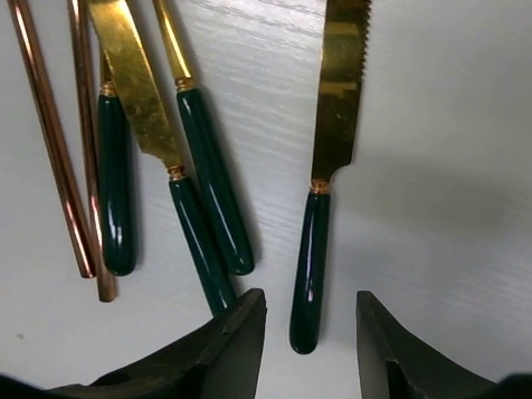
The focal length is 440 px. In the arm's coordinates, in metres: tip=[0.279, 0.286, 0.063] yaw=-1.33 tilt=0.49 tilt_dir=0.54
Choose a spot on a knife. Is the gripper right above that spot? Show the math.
Knife: at (113, 22)
Where the gripper would land: (329, 249)
Gap right in the image ≈ -0.080 m
Gap up in the image ≈ 0.089 m
Image right, in the arm's axes = (cos(yaw), sin(yaw)) = (cos(-1.33), sin(-1.33)) = (0.238, -0.971)
Image up, in the arm's axes = (-sin(yaw), cos(yaw)) = (0.971, 0.238)
Move = gap right · image right + gap up · image up = -0.080 · (0.238, -0.971) + 0.089 · (0.971, 0.238) = (0.067, 0.099) m
Goal = tip + move = (0.279, 0.286) + (0.067, 0.099) = (0.346, 0.385) m
Distance to move = √(0.067² + 0.099²) = 0.120 m
Lined up (within 0.02 m)? 0.120 ≥ 0.02, so no
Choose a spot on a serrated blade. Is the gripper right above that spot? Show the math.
Serrated blade: at (344, 117)
Where the gripper would land: (329, 249)
Gap right in the image ≈ 0.005 m
Gap up in the image ≈ 0.055 m
Image right, in the arm's axes = (cos(yaw), sin(yaw)) = (cos(-1.33), sin(-1.33)) = (0.238, -0.971)
Image up, in the arm's axes = (-sin(yaw), cos(yaw)) = (0.971, 0.238)
Move = gap right · image right + gap up · image up = 0.005 · (0.238, -0.971) + 0.055 · (0.971, 0.238) = (0.055, 0.008) m
Goal = tip + move = (0.279, 0.286) + (0.055, 0.008) = (0.334, 0.294) m
Distance to move = √(0.055² + 0.008²) = 0.056 m
Lined up (within 0.02 m)? 0.056 ≥ 0.02, so no
